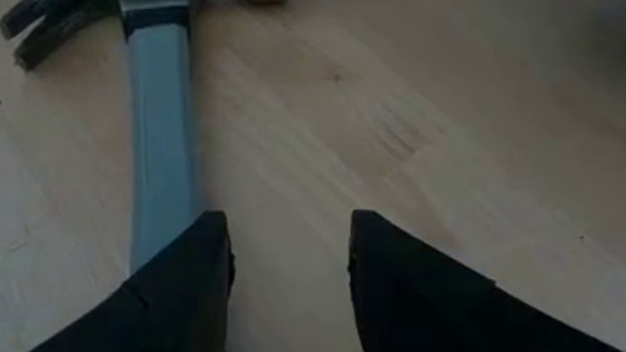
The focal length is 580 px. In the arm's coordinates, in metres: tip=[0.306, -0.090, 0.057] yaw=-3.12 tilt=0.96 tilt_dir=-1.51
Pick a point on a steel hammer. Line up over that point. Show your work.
Steel hammer: pixel (160, 77)
Where the gripper would land: (277, 330)
Gap right in the picture ≈ -0.035 m
Gap up in the picture ≈ 0.079 m
Picture right, in the arm's axes = (cos(yaw), sin(yaw)) = (cos(-3.12), sin(-3.12)) = (-1.000, -0.022)
Picture up, in the arm's axes = (-sin(yaw), cos(yaw)) = (0.022, -1.000)
Move = gap right × picture right + gap up × picture up = -0.035 × (-1.000, -0.022) + 0.079 × (0.022, -1.000) = (0.037, -0.078) m
Goal = tip + move = (0.306, -0.090) + (0.037, -0.078) = (0.343, -0.168) m
Distance to move = √(0.037² + (-0.078)²) = 0.086 m
Lined up to begin with (within 0.02 m)? 0.086 ≥ 0.02, so no
